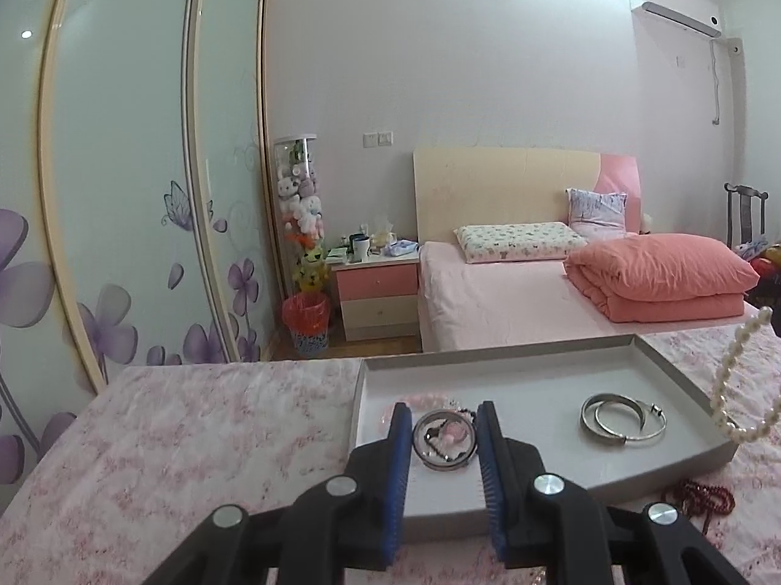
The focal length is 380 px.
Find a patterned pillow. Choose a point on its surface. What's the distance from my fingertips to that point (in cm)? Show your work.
Where the fingertips would meet: pixel (444, 420), depth ≈ 13.1 cm
Patterned pillow: pixel (482, 242), depth ≈ 186.1 cm
Ahead = object depth - fingertip depth = 186.1 - 13.1 = 173.0 cm
Right of the fingertips ≈ 18.8 cm
Down from the fingertips ≈ -43.8 cm
Straight-line distance = √(ahead² + right² + down²) = √(173.0² + 18.8² + (-43.8)²) = 179.4 cm
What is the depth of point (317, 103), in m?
1.862
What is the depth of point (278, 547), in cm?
6.0
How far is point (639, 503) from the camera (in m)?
0.235
